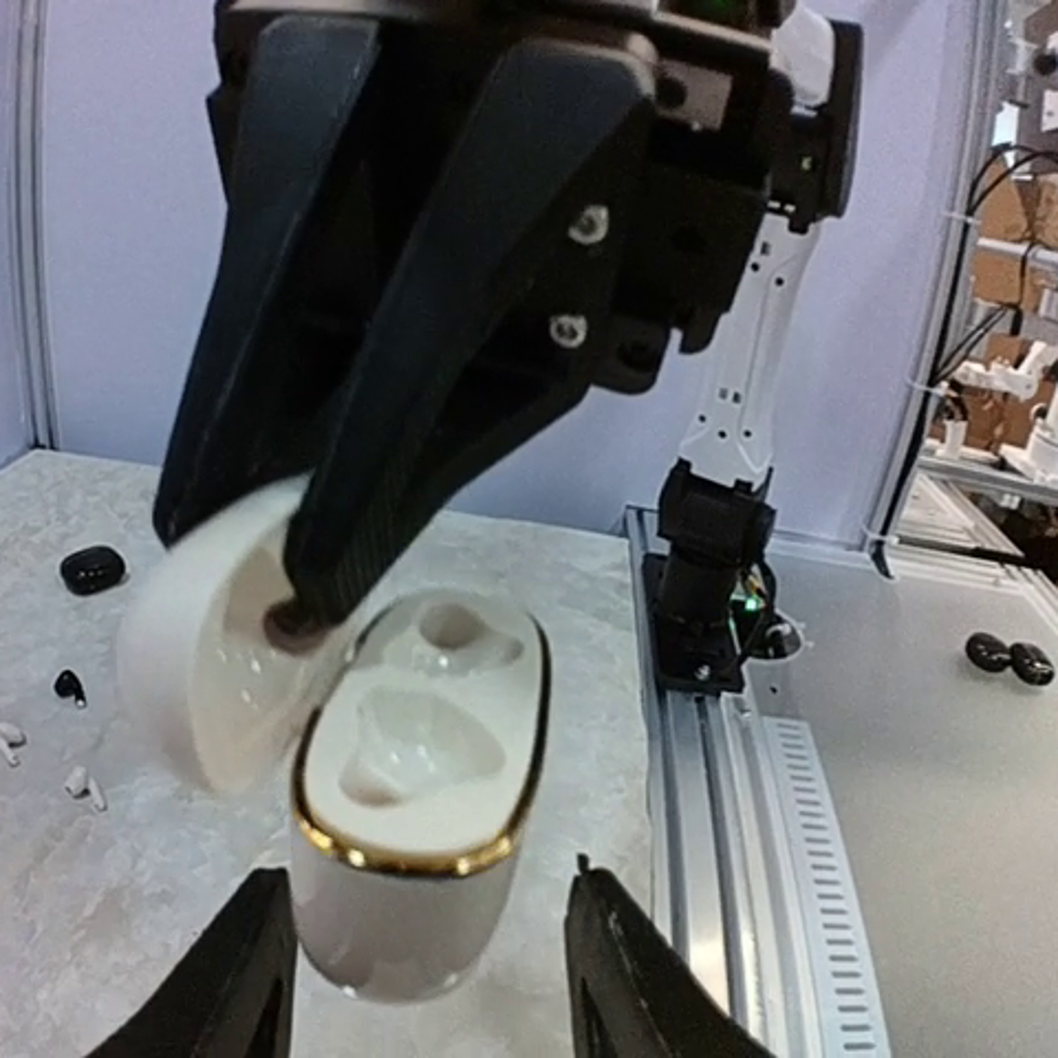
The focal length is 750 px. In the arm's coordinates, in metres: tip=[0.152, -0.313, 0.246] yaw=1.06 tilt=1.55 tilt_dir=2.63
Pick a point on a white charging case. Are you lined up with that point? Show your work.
White charging case: pixel (417, 706)
Where the gripper would land if it went straight down: (429, 907)
Error right in the picture ≈ -0.005 m
Error up in the picture ≈ -0.001 m
Picture right, in the arm's axes = (cos(yaw), sin(yaw)) = (cos(1.06), sin(1.06)) = (0.489, 0.872)
Picture up, in the arm's axes = (-sin(yaw), cos(yaw)) = (-0.872, 0.489)
Move = error right * picture right + error up * picture up = -0.005 * (0.489, 0.872) + (-0.001) * (-0.872, 0.489) = (-0.002, -0.005) m
Target = tip + move = (0.152, -0.313) + (-0.002, -0.005) = (0.150, -0.318) m
Length of the move = sqrt((-0.002)^2 + (-0.005)^2) = 0.005 m
Lined up (within 0.02 m)? 0.005 < 0.02, so yes
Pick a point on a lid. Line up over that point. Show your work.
Lid: pixel (225, 699)
Where the gripper would land if it went straight down: (429, 907)
Error right in the picture ≈ -0.024 m
Error up in the picture ≈ -0.006 m, after correcting for the viewing angle (in raw pixels, the point is above the landing spot)
Picture right, in the arm's axes = (cos(yaw), sin(yaw)) = (cos(1.06), sin(1.06)) = (0.489, 0.872)
Picture up, in the arm's axes = (-sin(yaw), cos(yaw)) = (-0.872, 0.489)
Move = error right * picture right + error up * picture up = -0.024 * (0.489, 0.872) + (-0.006) * (-0.872, 0.489) = (-0.007, -0.024) m
Target = tip + move = (0.152, -0.313) + (-0.007, -0.024) = (0.145, -0.337) m
Length of the move = sqrt((-0.007)^2 + (-0.024)^2) = 0.025 m
Lined up to begin with (within 0.02 m)? 0.025 >= 0.02, so no
